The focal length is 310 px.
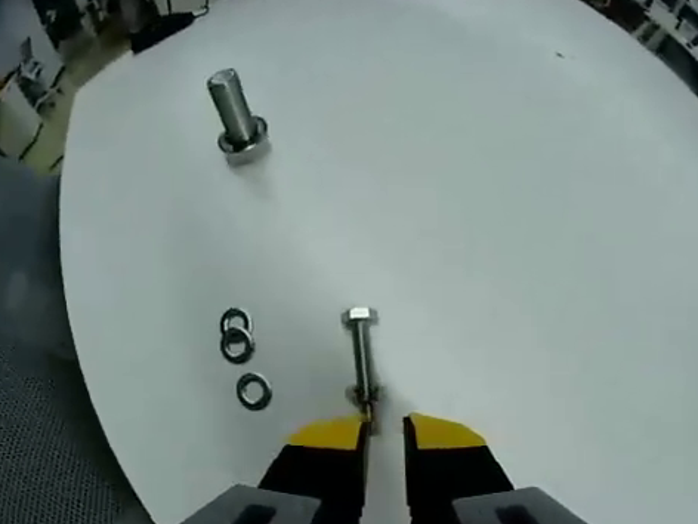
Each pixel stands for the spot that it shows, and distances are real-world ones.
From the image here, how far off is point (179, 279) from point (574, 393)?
243mm

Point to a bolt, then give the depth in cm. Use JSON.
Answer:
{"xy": [363, 353], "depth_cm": 14.6}

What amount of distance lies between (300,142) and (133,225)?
5.36 inches

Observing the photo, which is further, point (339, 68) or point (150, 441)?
point (339, 68)

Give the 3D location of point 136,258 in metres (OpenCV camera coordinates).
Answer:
(-0.145, -0.005, 0.179)

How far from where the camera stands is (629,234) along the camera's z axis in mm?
171

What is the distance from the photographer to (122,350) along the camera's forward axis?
15.5cm

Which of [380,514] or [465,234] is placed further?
[465,234]

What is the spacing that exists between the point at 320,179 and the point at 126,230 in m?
0.149

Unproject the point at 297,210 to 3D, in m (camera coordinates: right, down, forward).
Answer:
(-0.030, -0.031, 0.184)

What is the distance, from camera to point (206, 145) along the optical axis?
213 millimetres

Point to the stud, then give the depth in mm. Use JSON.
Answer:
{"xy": [232, 107], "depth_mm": 163}

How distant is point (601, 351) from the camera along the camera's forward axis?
140 mm

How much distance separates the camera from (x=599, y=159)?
20.0 cm

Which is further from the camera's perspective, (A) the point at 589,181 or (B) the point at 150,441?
(A) the point at 589,181

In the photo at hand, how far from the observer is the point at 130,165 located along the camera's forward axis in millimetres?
215

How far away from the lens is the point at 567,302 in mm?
154

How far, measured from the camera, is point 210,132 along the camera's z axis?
0.718 ft

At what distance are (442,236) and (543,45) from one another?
0.361 metres
